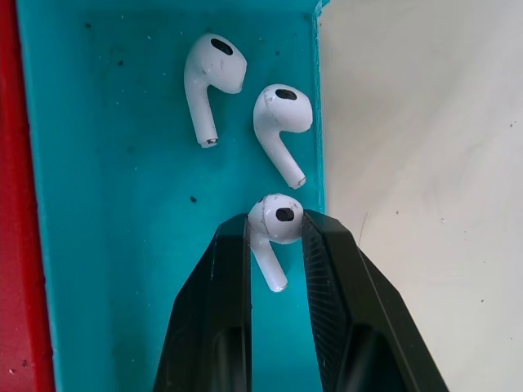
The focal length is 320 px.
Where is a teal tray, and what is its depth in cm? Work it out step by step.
Position in the image: (120, 162)
Edge pixels: (37, 196), (323, 192)
Span in pixels = sqrt((323 - 37)^2 + (196 - 192)^2) = 286 px
Actual span ≈ 9.7 cm
Distance from the camera = focal length * actual span / span in pixels = 320 * 9.7 / 286 = 10.9 cm
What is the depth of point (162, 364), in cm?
5.5
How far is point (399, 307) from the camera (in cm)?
6.4
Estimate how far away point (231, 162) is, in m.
0.125
